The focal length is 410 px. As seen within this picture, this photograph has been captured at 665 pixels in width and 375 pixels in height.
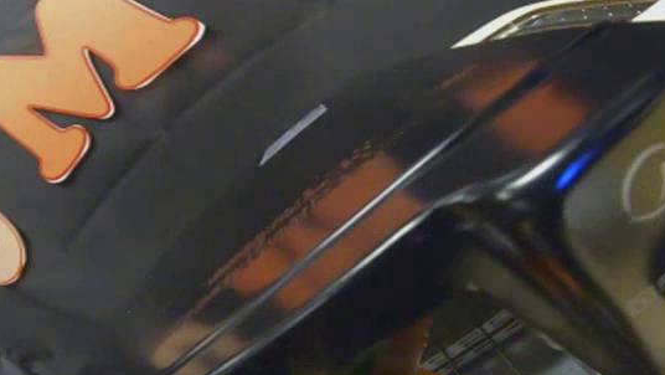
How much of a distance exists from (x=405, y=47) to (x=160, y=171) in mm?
403

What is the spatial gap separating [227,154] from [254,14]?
230 mm

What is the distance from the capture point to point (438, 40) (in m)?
0.52

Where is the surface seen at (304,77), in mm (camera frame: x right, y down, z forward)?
(-40, -174, 542)

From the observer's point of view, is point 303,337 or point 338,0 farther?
point 338,0

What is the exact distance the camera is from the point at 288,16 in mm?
508

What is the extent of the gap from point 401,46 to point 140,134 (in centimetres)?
39.3

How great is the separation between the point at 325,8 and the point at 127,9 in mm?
282

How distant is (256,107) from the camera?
551 millimetres

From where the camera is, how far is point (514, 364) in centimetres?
15.9

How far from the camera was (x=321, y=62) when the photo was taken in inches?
21.09

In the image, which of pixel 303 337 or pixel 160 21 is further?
pixel 160 21

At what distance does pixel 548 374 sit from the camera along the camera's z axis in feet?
0.47

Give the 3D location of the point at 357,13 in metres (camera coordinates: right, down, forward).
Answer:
(0.030, -0.276, 0.512)

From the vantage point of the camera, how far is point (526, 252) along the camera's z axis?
6.1cm

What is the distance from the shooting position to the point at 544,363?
148 millimetres
